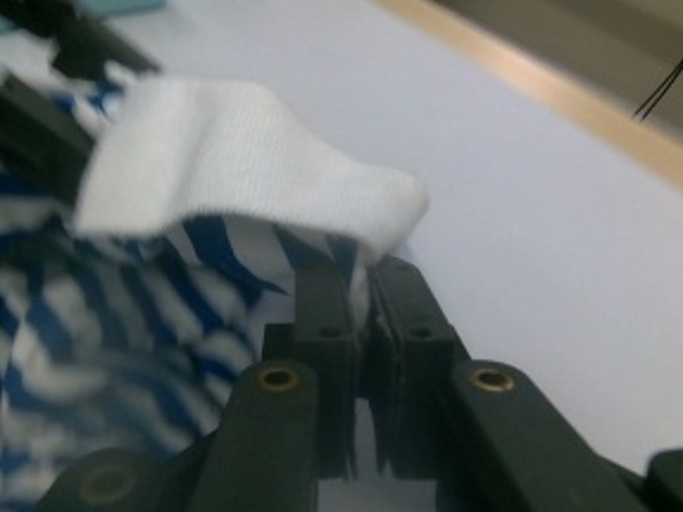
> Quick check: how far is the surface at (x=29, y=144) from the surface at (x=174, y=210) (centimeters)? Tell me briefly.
Somewhere around 4.8 centimetres.
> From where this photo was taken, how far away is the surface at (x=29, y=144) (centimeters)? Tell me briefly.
Approximately 13.1 centimetres.
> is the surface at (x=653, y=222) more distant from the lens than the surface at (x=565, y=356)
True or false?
True
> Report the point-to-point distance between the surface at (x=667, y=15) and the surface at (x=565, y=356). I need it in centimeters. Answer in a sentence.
That's roughly 126.7 centimetres.
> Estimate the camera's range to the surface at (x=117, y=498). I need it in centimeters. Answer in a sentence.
The surface at (x=117, y=498) sits about 4.7 centimetres away.
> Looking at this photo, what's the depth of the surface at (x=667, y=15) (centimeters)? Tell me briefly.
117.2 centimetres, roughly.
